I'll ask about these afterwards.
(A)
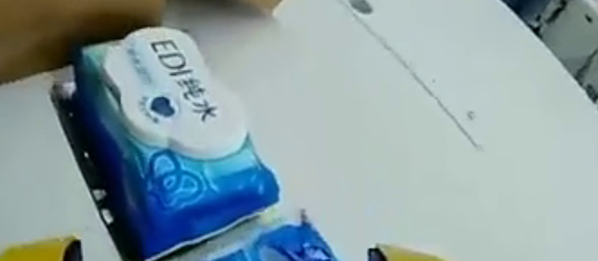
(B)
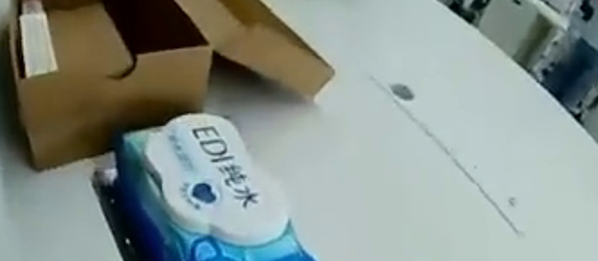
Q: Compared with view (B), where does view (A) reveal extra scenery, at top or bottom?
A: bottom
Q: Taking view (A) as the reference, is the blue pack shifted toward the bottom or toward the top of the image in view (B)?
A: toward the bottom
